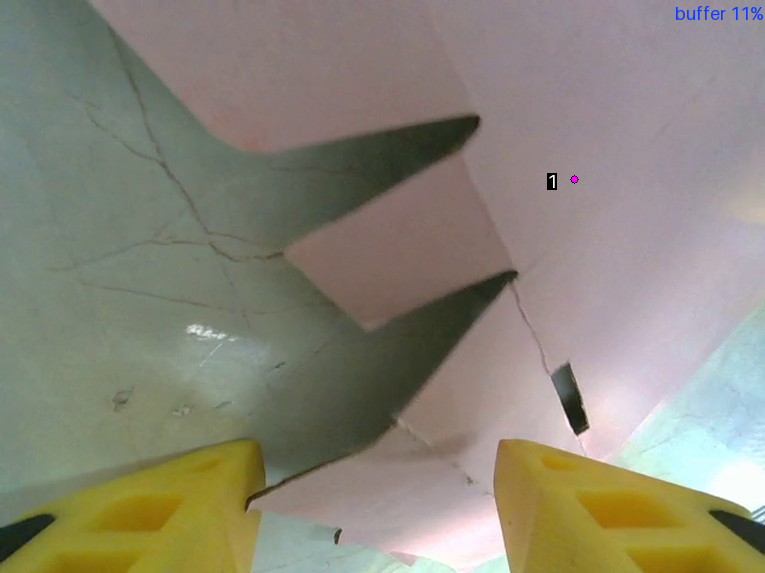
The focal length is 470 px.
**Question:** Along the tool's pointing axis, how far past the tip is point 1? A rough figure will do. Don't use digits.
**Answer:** Twenty-nine millimetres

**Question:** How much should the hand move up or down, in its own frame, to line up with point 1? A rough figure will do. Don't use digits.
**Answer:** Up: fifty millimetres

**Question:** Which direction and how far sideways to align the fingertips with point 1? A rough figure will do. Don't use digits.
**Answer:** Right: forty millimetres

